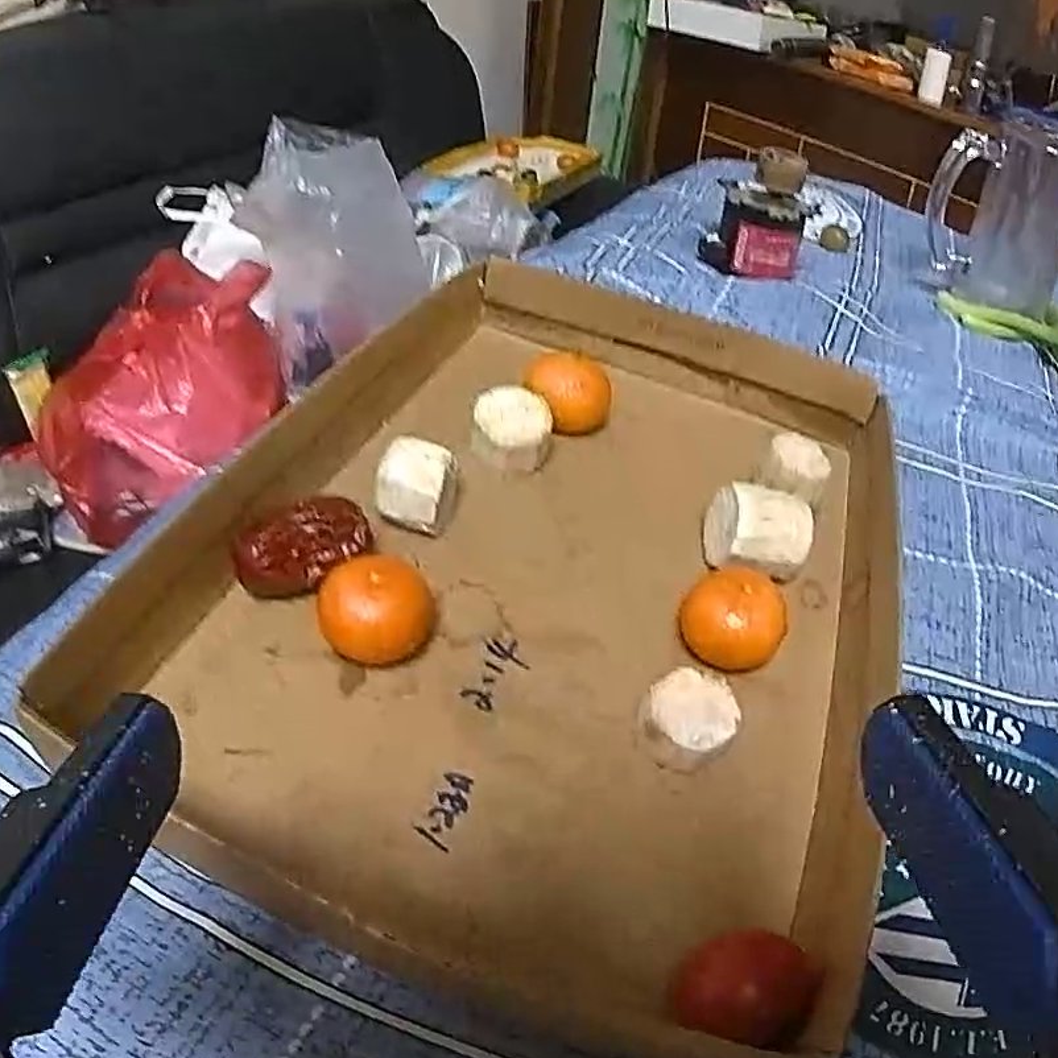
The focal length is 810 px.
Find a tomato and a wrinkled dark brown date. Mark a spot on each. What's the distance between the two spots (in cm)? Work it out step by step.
Tomato: pixel (749, 988), depth ≈ 14.5 cm
Wrinkled dark brown date: pixel (280, 560), depth ≈ 24.0 cm
Offset across the image ≈ 15.0 cm
Depth offset = 24.0 - 14.5 = 9.5 cm
Distance = √(offset across the image² + depth offset²) = √(15.0² + 9.5²) = 17.8 cm
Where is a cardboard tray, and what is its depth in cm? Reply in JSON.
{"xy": [552, 899], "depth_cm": 18.3}
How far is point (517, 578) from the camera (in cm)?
27.0
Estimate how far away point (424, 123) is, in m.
1.249
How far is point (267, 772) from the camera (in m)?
0.200
